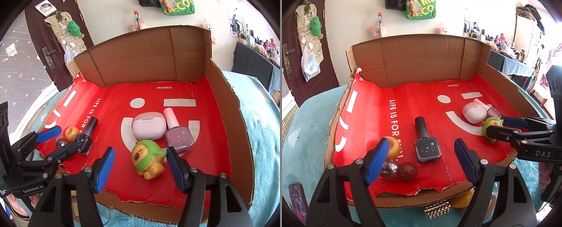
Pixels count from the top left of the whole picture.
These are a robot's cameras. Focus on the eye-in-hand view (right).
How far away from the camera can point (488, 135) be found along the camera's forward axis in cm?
13.8

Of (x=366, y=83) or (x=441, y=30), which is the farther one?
(x=441, y=30)

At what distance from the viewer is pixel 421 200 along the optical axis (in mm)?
85

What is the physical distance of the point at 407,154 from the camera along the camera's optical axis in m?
0.15

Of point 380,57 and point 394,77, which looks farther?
point 394,77

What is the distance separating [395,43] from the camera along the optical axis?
0.660ft

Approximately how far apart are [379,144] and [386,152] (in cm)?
1.6

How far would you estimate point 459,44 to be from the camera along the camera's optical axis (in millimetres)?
232

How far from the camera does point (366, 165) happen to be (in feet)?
0.23

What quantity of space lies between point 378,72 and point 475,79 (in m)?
0.29

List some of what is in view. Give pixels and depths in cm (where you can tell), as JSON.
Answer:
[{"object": "amber bead", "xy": [391, 147]}, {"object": "dark red ball", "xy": [407, 171], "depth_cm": 11.7}, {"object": "glitter ball", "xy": [388, 168], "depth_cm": 11.5}, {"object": "black nail polish bottle", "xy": [426, 142], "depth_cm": 14.6}]

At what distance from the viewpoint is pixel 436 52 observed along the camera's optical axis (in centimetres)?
23.9

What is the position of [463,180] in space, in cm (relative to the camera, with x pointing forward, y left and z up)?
(11.4, -5.6, -9.1)

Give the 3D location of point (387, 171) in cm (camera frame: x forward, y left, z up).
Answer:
(11.3, 4.1, -7.4)

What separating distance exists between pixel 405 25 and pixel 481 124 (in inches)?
49.73

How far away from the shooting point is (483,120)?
0.20m

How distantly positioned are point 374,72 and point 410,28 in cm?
111.7

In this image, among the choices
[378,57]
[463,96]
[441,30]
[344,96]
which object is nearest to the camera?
[344,96]
